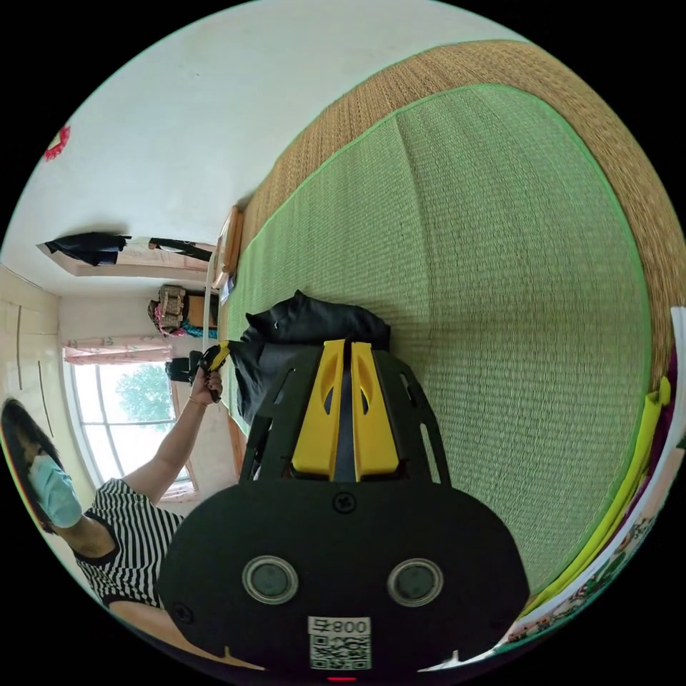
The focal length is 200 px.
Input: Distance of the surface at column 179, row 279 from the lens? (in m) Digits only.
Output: 2.38
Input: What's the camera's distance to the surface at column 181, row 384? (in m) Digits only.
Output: 3.38
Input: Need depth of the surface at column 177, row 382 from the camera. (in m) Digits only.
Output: 3.33
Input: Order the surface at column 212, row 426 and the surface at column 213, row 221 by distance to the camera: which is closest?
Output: surface at column 213, row 221
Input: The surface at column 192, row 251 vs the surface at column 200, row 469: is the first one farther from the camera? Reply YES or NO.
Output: NO.
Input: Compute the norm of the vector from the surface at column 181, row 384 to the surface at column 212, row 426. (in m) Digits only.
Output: 1.17
